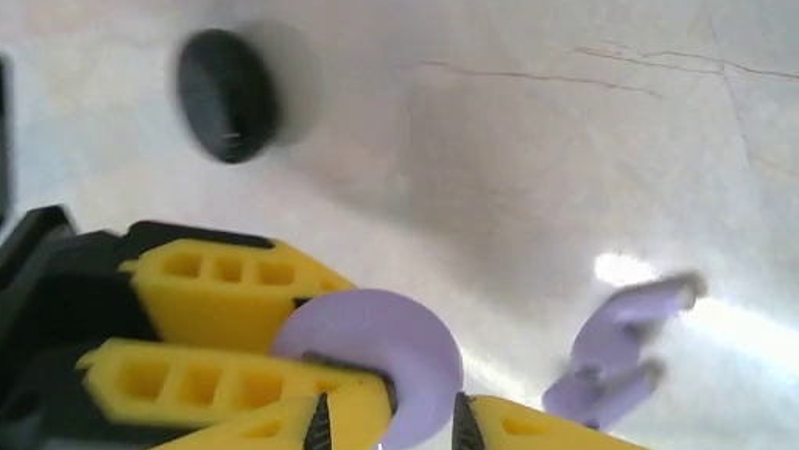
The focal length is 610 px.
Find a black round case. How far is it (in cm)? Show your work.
Position in the image: (225, 94)
Endpoints: (195, 33), (256, 154)
Span in pixels = sqrt((256 - 195)^2 + (154 - 33)^2) = 136 px
True span: about 4.7 cm
Distance = focal length * true span / span in pixels = 610 * 4.7 / 136 = 21.1 cm
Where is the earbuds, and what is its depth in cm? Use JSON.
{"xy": [614, 358], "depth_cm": 13.8}
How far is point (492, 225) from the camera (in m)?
0.166
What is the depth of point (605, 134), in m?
0.134
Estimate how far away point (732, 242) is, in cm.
12.2
